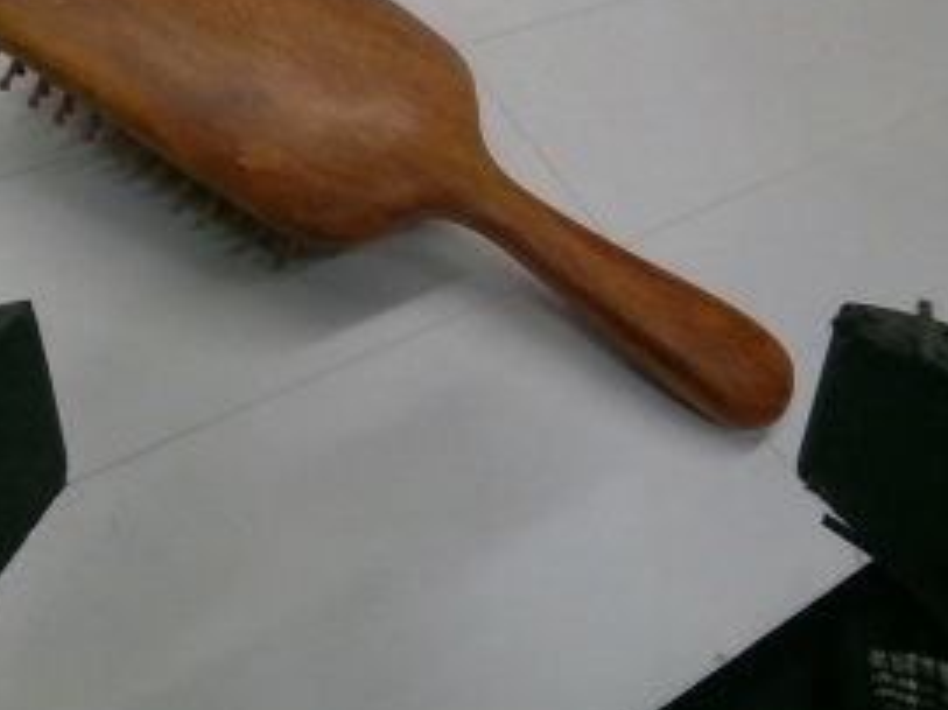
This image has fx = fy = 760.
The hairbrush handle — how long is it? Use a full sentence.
Taking its longest dimension, the hairbrush handle measures about 10.1 centimetres.
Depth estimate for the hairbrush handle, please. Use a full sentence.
The hairbrush handle appears at a camera distance of 19.3 centimetres.
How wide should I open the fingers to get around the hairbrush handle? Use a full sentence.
From the image, the width of the hairbrush handle is estimated at 2.1 centimetres.
